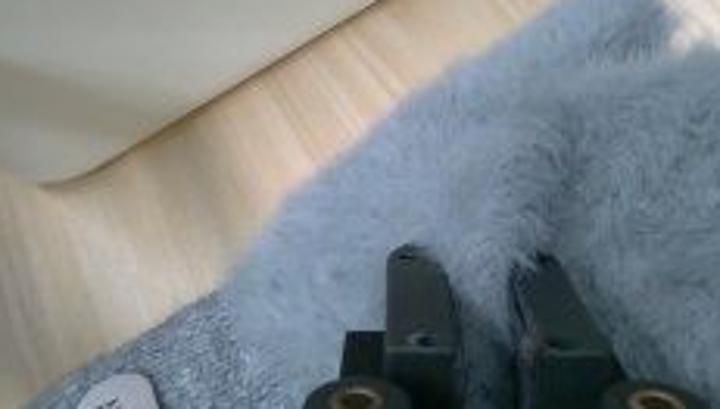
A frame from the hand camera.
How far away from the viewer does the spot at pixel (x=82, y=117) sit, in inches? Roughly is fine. 8
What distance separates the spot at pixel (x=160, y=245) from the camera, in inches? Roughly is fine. 8
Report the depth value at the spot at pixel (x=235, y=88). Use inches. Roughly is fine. 9
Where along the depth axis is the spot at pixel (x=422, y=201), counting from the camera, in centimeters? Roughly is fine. 10
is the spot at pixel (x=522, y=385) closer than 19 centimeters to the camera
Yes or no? Yes.
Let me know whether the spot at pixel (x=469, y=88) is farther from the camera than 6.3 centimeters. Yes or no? Yes.
